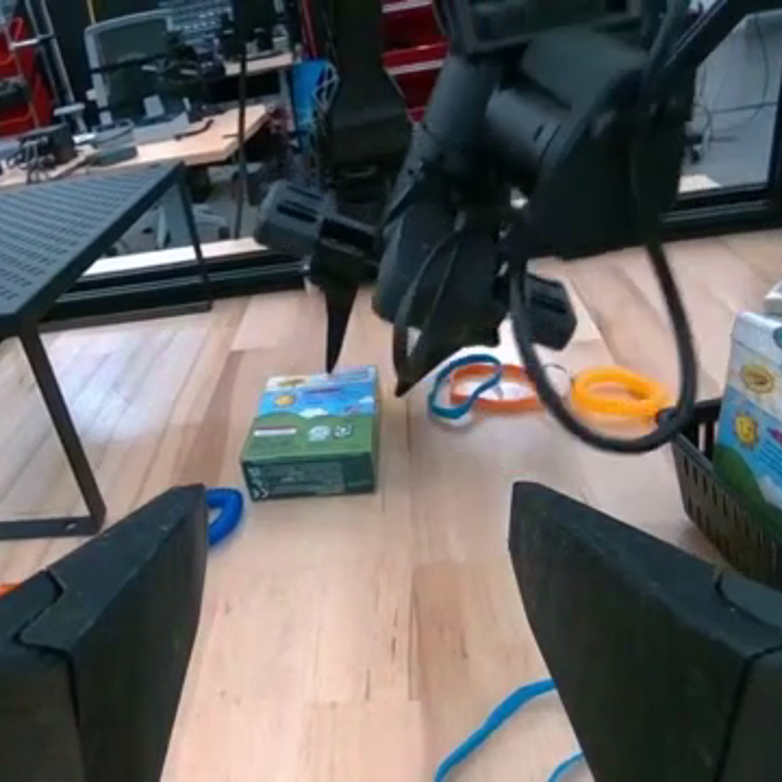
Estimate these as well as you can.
How far laterally do the gripper fingers have to travel to be aligned with the box at 309,452 in centimeters?
Answer:
0.6 centimeters left.
Looking down the gripper's axis, how far ahead of the tips is the box at 309,452 in centimeters?
Answer:
About 25.0 centimeters.
